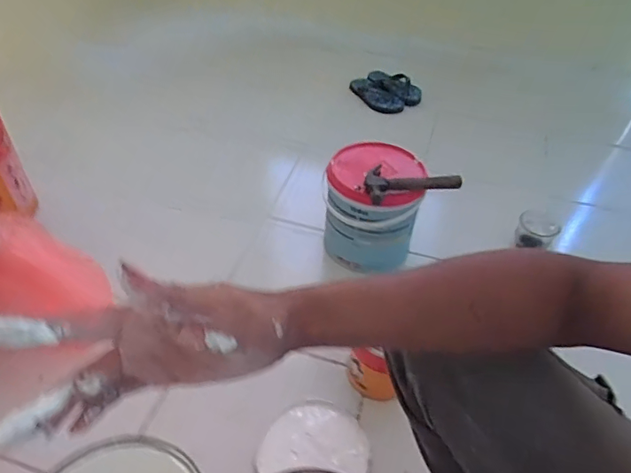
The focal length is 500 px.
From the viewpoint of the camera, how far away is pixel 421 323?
387mm

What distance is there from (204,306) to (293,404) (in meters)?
0.543

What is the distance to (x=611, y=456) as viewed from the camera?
43.8 centimetres

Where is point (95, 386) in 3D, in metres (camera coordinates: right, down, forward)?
(-0.130, 0.089, 0.295)

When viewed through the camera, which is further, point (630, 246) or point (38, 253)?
point (630, 246)

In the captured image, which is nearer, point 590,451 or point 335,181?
point 590,451

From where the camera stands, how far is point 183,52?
1350 millimetres

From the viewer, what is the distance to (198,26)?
1340 mm

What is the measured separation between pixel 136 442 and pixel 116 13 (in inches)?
50.70

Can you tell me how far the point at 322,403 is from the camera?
0.781 metres

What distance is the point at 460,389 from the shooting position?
0.431 m

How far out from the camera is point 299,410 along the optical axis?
76.7cm

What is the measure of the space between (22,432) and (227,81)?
4.187 ft

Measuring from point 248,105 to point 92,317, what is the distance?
2.765 ft

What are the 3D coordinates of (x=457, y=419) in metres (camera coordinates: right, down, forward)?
(0.124, 0.159, 0.434)

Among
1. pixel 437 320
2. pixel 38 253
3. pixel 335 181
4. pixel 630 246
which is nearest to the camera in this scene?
pixel 437 320

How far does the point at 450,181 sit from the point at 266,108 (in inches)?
30.52

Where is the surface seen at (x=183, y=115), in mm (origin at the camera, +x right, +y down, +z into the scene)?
(-401, -369, 1523)

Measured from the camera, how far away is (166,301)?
267 mm

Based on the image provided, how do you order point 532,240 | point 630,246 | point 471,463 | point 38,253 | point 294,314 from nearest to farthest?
point 294,314, point 471,463, point 38,253, point 532,240, point 630,246

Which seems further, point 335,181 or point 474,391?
point 335,181

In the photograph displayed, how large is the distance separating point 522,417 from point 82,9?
150.5cm

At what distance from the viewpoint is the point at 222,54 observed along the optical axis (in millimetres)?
1403
